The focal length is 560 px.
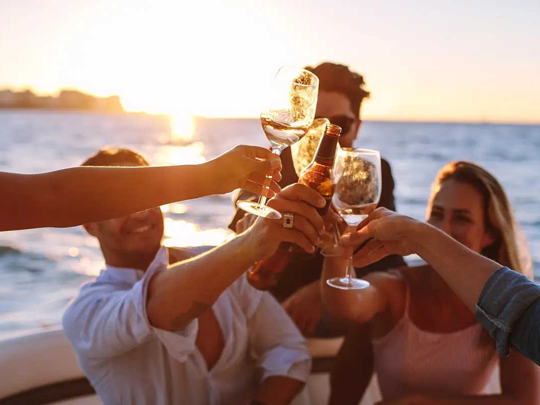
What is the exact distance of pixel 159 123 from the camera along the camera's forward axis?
248 feet

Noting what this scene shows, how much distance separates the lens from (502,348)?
146 cm

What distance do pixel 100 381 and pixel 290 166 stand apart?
1.43 m

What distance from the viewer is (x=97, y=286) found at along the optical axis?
2478 mm

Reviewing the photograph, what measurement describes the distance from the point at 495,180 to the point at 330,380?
1397 millimetres

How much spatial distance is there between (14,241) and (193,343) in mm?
9737

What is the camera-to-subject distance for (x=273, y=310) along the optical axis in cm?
278

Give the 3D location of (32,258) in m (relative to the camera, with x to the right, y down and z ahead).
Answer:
(-4.32, 1.01, 10.11)

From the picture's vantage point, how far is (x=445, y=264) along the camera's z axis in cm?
166

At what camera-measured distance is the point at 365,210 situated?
2.10 m

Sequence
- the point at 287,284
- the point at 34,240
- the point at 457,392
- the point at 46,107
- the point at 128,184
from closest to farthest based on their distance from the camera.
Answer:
the point at 128,184 → the point at 457,392 → the point at 287,284 → the point at 34,240 → the point at 46,107

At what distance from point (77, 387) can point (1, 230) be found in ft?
6.27

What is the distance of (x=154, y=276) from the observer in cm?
224

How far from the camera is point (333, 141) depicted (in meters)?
1.87

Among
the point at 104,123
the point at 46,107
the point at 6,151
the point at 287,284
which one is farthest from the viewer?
the point at 46,107

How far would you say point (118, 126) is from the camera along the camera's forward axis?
59152mm

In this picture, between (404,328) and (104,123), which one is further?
(104,123)

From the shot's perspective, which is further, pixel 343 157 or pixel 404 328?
pixel 404 328

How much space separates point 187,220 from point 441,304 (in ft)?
36.0

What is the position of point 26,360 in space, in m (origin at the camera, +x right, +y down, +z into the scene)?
(-1.25, 0.81, 2.87)

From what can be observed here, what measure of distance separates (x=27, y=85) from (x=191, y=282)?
7533 centimetres

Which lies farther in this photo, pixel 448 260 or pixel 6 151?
pixel 6 151

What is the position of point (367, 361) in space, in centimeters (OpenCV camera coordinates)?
(52, 85, 304)
